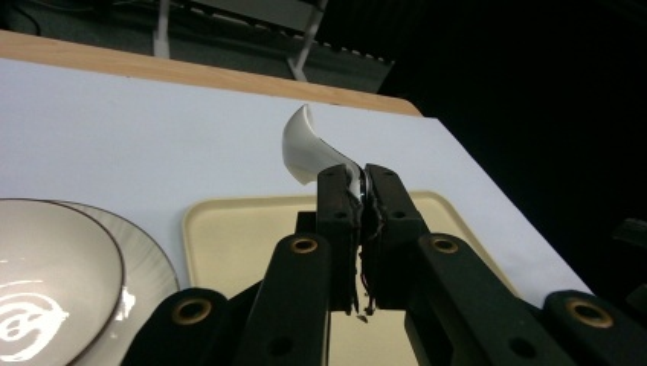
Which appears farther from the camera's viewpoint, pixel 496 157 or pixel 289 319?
pixel 496 157

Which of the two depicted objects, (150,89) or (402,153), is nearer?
(150,89)

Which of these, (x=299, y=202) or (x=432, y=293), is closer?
(x=432, y=293)

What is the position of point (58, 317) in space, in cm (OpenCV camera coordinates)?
(-16.2, 8.2, 20.1)

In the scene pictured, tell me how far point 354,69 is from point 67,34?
5.932 feet

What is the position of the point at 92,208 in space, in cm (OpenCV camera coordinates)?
(-18.0, 1.9, 25.6)

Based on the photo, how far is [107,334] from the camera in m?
0.216

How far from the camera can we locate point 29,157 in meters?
0.294

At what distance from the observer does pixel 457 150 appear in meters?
0.675

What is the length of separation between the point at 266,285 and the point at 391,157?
0.507m

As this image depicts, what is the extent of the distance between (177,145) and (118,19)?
181.1 cm

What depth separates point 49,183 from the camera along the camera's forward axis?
284 millimetres

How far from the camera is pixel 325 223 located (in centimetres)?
8.0

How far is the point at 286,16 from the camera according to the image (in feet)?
6.298

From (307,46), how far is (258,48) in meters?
0.363

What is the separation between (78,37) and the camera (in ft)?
4.891

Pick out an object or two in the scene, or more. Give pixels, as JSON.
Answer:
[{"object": "white spoon", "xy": [305, 145]}]

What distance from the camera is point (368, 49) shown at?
9.290 feet
